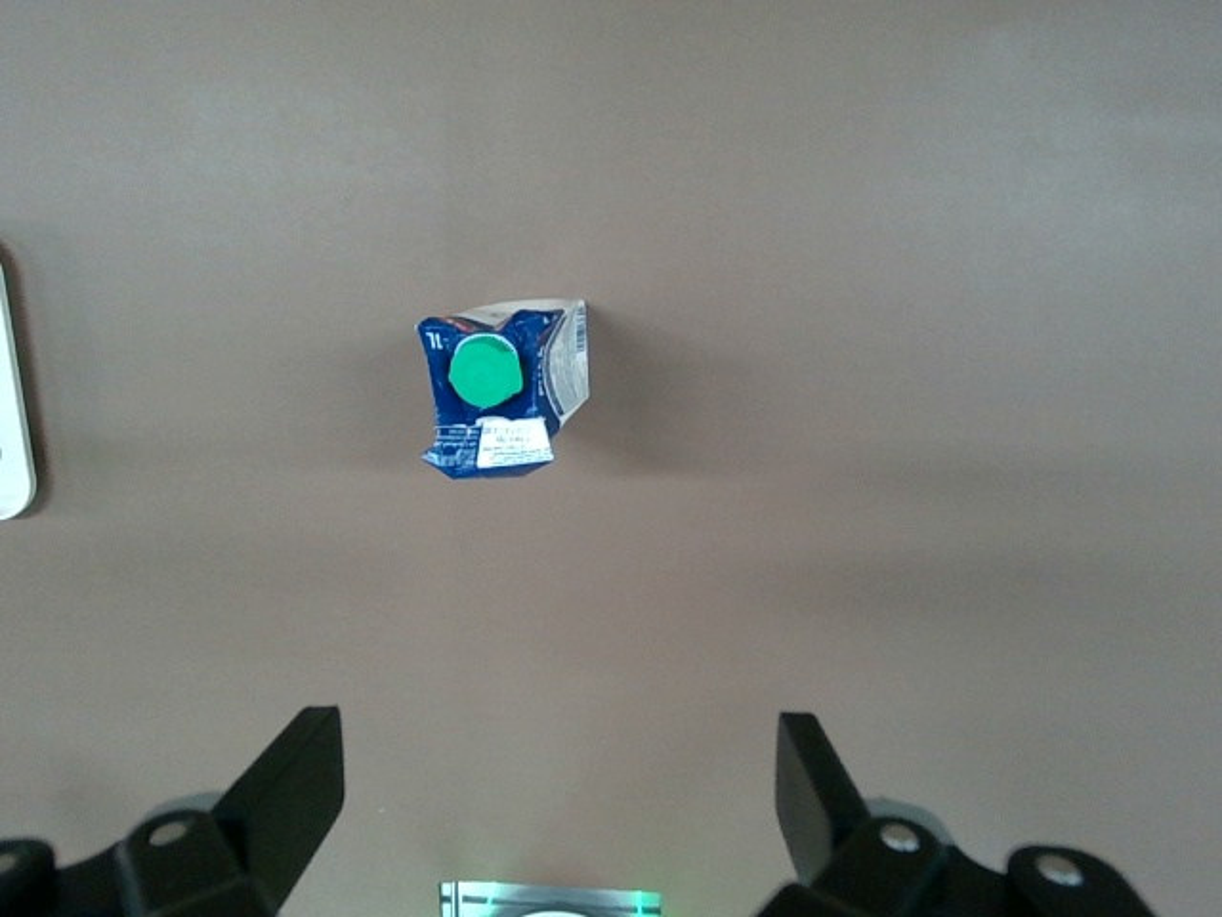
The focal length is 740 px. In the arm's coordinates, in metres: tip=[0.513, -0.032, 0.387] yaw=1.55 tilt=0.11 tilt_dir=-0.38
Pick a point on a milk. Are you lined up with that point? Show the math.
Milk: at (501, 386)
Spot straight below the gripper: (616, 426)
Gap right in the image ≈ -0.046 m
Gap up in the image ≈ 0.054 m
Image right, in the arm's axes = (cos(yaw), sin(yaw)) = (cos(1.55), sin(1.55)) = (0.021, 1.000)
Image up, in the arm's axes = (-sin(yaw), cos(yaw)) = (-1.000, 0.021)
Move = gap right · image right + gap up · image up = -0.046 · (0.021, 1.000) + 0.054 · (-1.000, 0.021) = (-0.055, -0.045) m
Target = tip + move = (0.513, -0.032) + (-0.055, -0.045) = (0.458, -0.077) m
Distance to move = √((-0.055)² + (-0.045)²) = 0.071 m
Lined up (within 0.02 m)? 0.071 ≥ 0.02, so no
